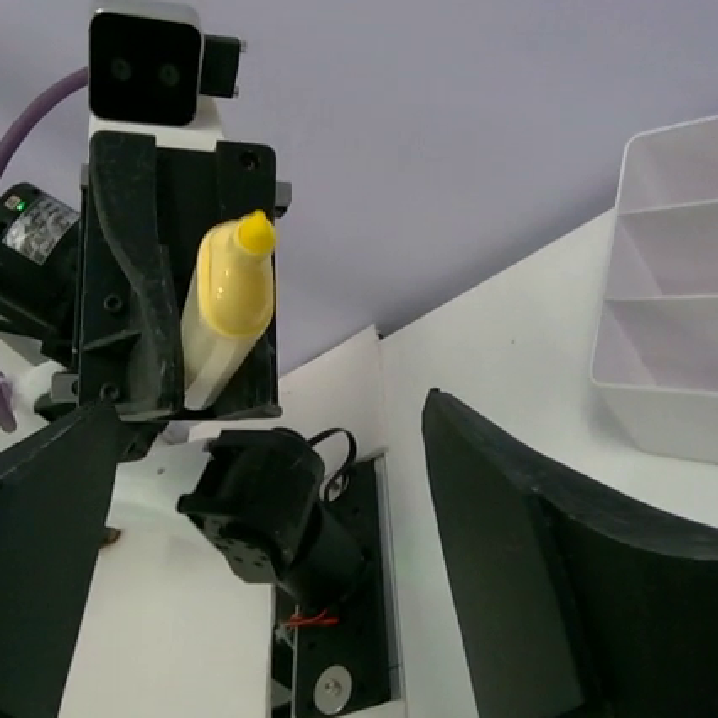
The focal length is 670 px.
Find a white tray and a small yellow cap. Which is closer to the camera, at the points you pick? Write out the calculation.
White tray: at (685, 369), depth ≈ 39.5 cm
Small yellow cap: at (253, 228), depth ≈ 11.8 cm
Depths: 11.8 < 39.5
Closer to the camera: small yellow cap
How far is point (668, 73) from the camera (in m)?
0.545
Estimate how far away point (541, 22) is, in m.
0.529
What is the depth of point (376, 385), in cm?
63.5
